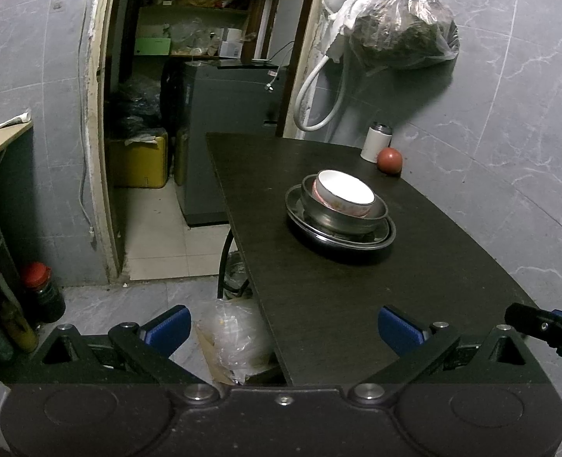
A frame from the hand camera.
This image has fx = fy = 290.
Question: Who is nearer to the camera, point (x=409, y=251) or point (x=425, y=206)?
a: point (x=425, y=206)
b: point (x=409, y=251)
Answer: b

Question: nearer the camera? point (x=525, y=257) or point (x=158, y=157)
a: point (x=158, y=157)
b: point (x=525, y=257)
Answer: b

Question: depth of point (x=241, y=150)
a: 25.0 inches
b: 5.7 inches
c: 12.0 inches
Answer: a

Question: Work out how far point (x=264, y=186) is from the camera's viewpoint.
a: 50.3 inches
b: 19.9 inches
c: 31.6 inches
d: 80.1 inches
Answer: b

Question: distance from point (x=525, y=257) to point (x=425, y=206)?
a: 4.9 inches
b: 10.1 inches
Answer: b

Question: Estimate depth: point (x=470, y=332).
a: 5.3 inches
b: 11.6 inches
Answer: b

